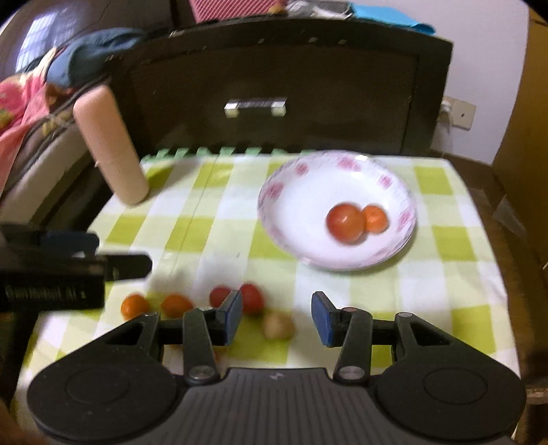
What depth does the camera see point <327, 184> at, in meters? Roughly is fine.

0.33

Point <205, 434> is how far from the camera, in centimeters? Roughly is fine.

4

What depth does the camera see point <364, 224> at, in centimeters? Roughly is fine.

26

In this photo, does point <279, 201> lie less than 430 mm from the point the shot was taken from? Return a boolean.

True

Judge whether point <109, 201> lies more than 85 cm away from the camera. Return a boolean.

False

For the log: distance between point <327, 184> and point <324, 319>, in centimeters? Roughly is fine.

25

